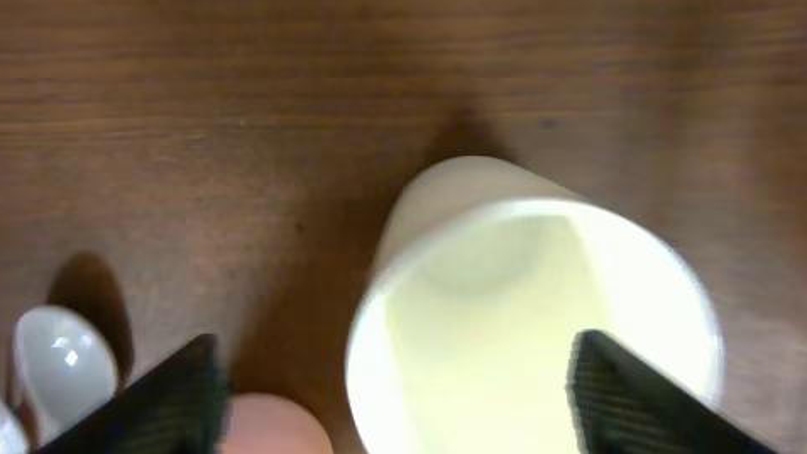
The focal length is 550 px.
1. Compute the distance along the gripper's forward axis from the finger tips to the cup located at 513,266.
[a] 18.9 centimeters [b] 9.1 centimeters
[b]
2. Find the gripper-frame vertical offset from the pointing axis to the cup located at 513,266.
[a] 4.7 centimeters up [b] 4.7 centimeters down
[b]
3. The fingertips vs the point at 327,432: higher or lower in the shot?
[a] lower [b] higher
[b]
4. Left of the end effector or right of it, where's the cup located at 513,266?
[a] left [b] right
[b]
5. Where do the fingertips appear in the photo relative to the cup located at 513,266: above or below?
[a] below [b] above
[a]
